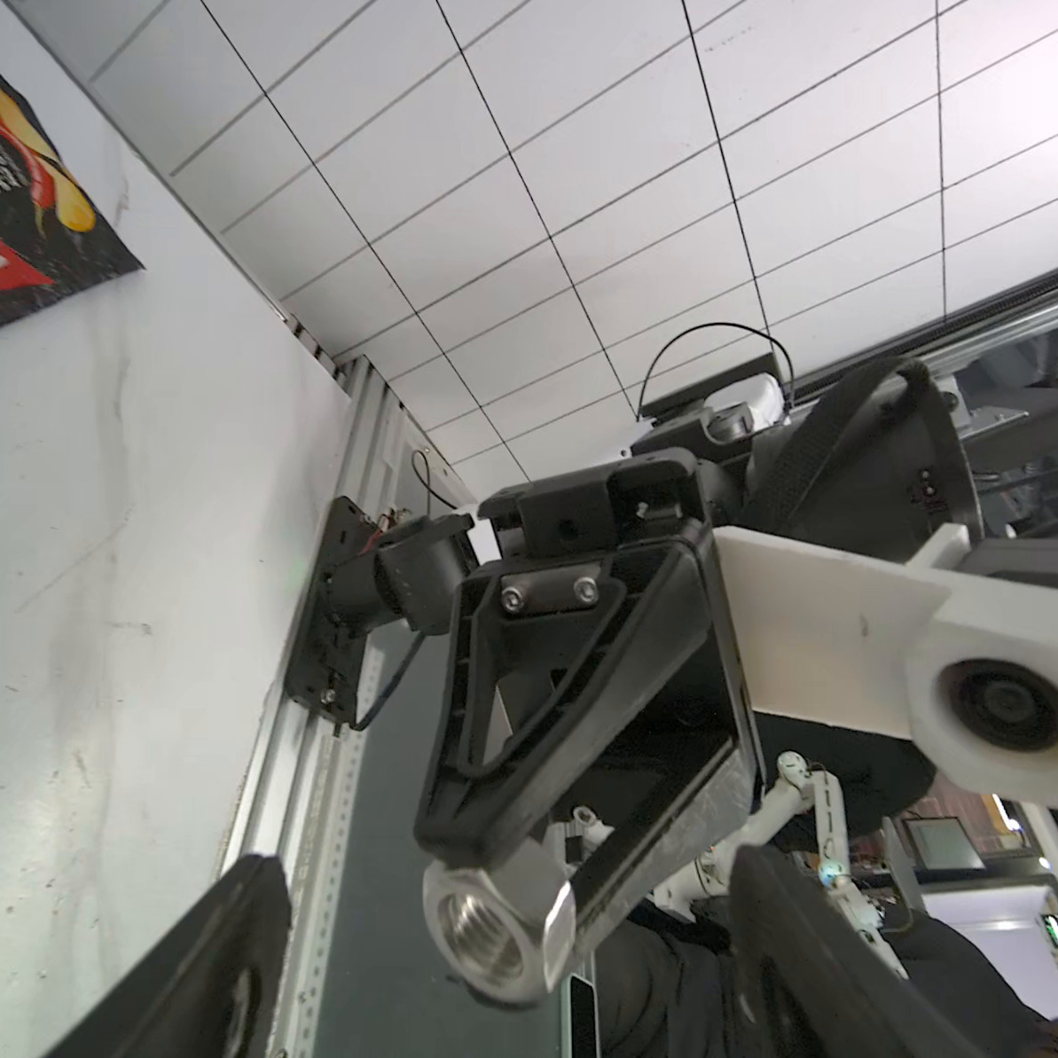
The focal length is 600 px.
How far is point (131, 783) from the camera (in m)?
0.343
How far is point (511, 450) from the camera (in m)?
0.801
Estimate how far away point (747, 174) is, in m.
0.558
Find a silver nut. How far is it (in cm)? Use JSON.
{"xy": [501, 914], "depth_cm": 10.4}
